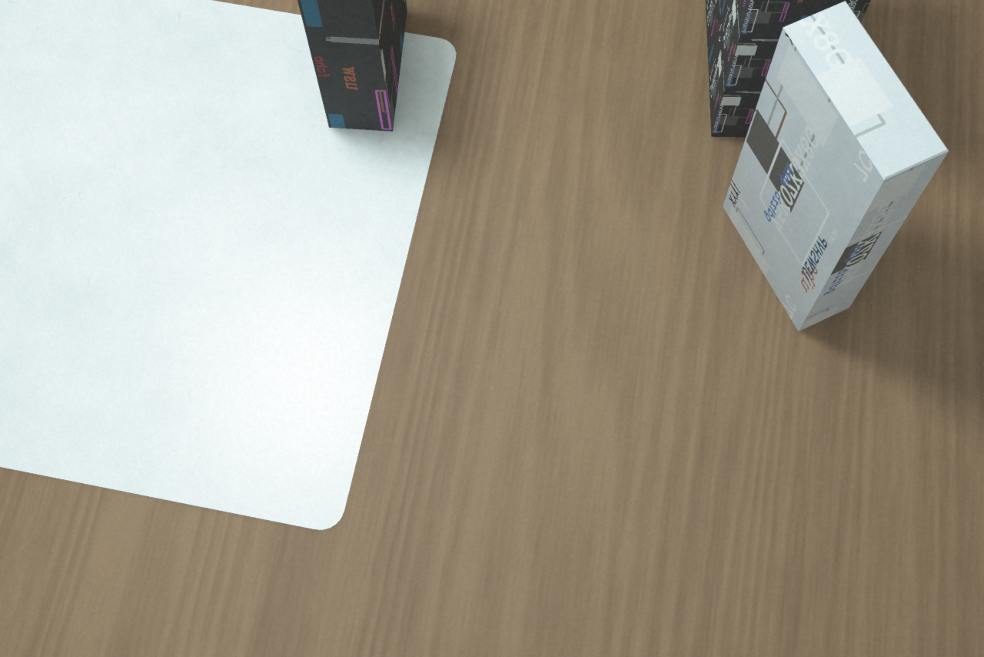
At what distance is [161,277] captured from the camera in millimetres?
783

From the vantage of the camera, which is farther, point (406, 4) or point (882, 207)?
point (406, 4)

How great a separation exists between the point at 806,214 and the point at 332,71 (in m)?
0.281

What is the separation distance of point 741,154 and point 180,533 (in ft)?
1.239

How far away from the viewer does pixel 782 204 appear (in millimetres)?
710

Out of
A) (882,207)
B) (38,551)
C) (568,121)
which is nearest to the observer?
(882,207)

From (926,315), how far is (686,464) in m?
0.171

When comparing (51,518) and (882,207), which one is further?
(51,518)

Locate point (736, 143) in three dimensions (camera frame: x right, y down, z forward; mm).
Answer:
(152, -115, 814)

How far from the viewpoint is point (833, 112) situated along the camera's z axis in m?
0.611

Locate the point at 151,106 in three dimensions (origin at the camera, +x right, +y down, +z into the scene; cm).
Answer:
(-21.5, -14.0, 82.7)

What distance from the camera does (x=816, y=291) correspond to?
716 mm

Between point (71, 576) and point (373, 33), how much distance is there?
0.341m

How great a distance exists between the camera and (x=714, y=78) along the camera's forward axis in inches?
31.71

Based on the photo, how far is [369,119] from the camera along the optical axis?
0.806 m

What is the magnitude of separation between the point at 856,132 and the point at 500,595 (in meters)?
0.307

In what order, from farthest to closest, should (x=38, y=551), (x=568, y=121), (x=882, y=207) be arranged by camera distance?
(x=568, y=121), (x=38, y=551), (x=882, y=207)

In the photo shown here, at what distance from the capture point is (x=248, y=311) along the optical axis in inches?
30.50

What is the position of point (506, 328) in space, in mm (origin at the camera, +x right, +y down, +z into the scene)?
(9, 0, 770)

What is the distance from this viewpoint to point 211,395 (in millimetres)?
756

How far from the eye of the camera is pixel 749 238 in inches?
30.58

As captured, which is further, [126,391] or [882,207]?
[126,391]

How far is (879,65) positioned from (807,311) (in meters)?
0.171
